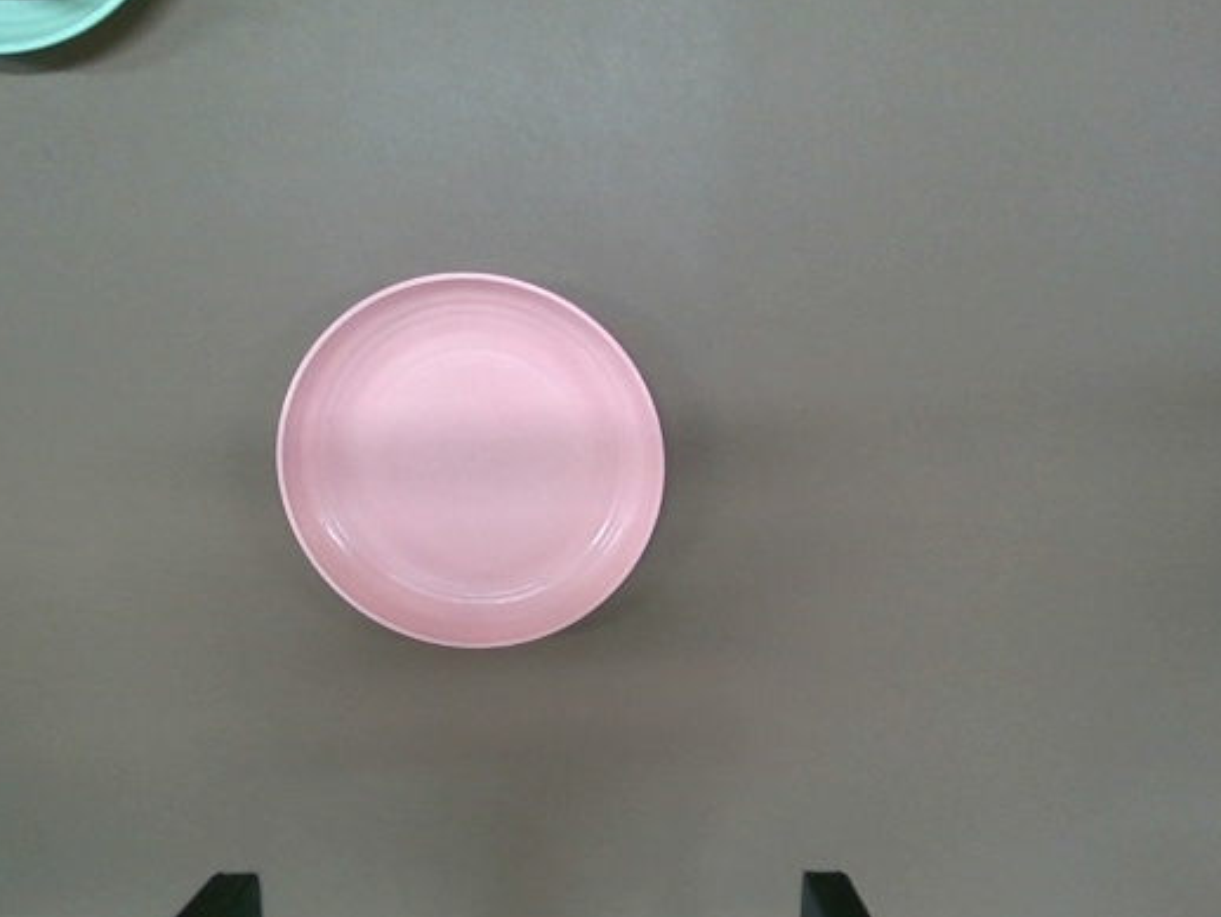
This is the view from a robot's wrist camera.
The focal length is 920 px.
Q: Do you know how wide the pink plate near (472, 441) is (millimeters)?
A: Around 195 mm across.
